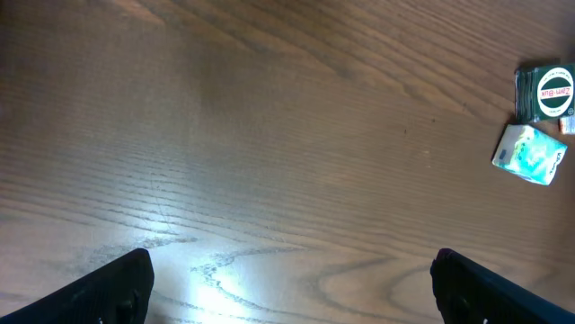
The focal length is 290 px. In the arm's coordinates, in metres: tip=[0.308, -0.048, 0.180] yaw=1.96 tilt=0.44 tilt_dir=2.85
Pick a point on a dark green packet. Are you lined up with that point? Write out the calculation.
Dark green packet: at (544, 82)
Spot straight below the gripper: (230, 175)
Offset right in the picture: about 0.360 m
Offset up in the picture: about 0.102 m
Picture right, in the arm's axes = (cos(yaw), sin(yaw)) = (cos(1.96), sin(1.96)) = (-0.379, 0.925)
Picture up, in the arm's axes = (-sin(yaw), cos(yaw)) = (-0.925, -0.379)
Move = offset right * picture right + offset up * picture up = 0.360 * (-0.379, 0.925) + 0.102 * (-0.925, -0.379) = (-0.231, 0.294) m
Target = tip + move = (0.308, -0.048) + (-0.231, 0.294) = (0.077, 0.246) m
Length of the move = sqrt((-0.231)^2 + 0.294^2) = 0.374 m
Lined up (within 0.02 m)? 0.374 >= 0.02, so no
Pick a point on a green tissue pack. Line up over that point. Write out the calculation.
Green tissue pack: at (530, 153)
Spot straight below the gripper: (230, 175)
Offset right in the picture: about 0.350 m
Offset up in the picture: about 0.018 m
Picture right, in the arm's axes = (cos(yaw), sin(yaw)) = (cos(1.96), sin(1.96)) = (-0.379, 0.925)
Picture up, in the arm's axes = (-sin(yaw), cos(yaw)) = (-0.925, -0.379)
Move = offset right * picture right + offset up * picture up = 0.350 * (-0.379, 0.925) + 0.018 * (-0.925, -0.379) = (-0.149, 0.317) m
Target = tip + move = (0.308, -0.048) + (-0.149, 0.317) = (0.159, 0.269) m
Length of the move = sqrt((-0.149)^2 + 0.317^2) = 0.350 m
Lined up already (within 0.02 m)? 0.350 >= 0.02, so no
